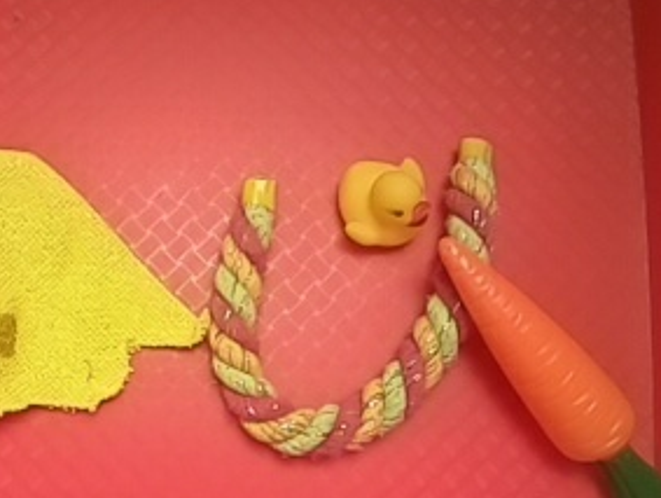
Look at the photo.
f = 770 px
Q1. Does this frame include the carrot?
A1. Yep

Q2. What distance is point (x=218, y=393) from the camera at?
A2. 290 mm

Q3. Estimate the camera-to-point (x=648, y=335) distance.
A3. 331 mm

